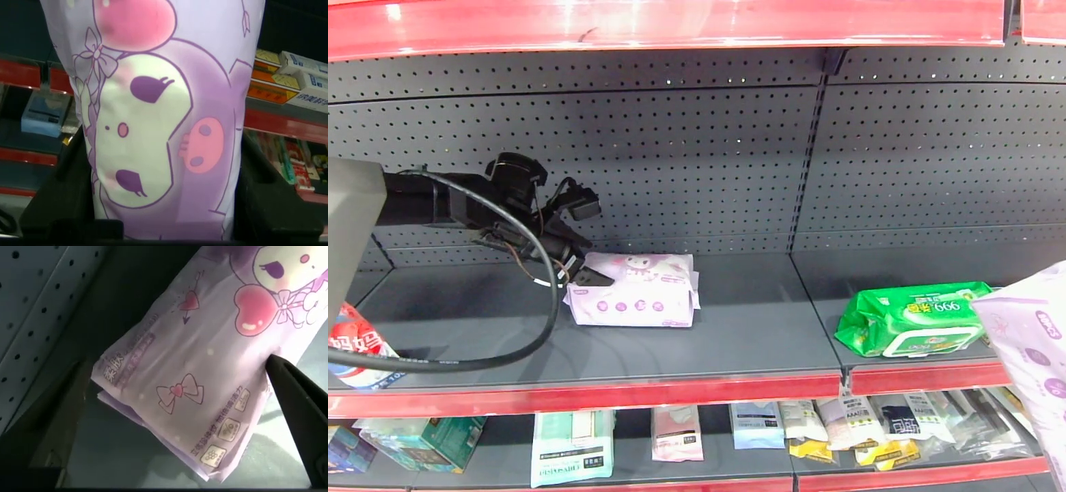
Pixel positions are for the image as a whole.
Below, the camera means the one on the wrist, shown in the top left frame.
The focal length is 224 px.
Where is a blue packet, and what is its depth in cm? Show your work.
Position in the image: (43, 111)
Edge pixels: (25, 108), (64, 117)
Span in pixels = √((64 − 25)² + (117 − 108)²) = 40 px
True span ≈ 12.0 cm
Distance from the camera = focal length × true span / span in pixels = 224 × 12.0 / 40 = 67.2 cm
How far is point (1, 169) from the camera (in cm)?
101.0
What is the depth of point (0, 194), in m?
1.038
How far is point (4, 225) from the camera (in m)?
0.986
